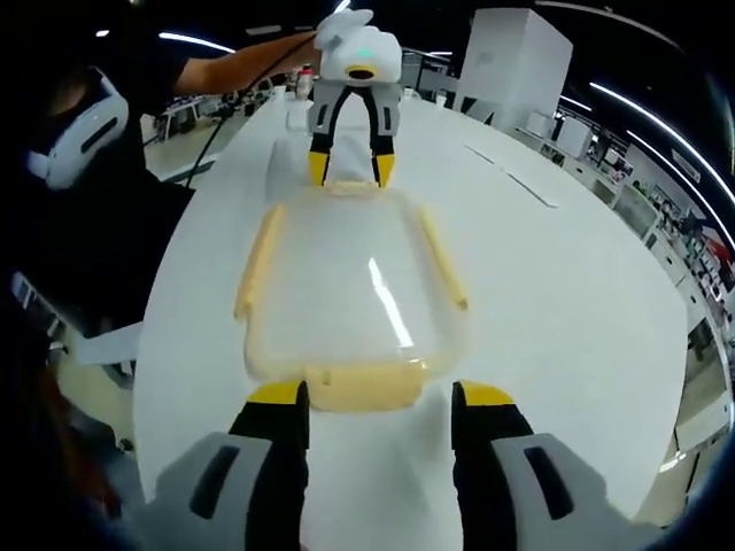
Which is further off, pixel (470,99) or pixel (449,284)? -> pixel (470,99)
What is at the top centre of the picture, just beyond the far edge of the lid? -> It is another white and grey gripper with yellow-tipped black fingers, held by a person.
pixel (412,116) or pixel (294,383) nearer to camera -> pixel (294,383)
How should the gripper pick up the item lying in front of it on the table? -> Grip it gently by an edge tab.
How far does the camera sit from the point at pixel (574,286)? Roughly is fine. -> approx. 21 centimetres
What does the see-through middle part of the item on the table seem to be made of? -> Clear plastic
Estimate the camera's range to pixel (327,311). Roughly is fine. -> approx. 16 centimetres
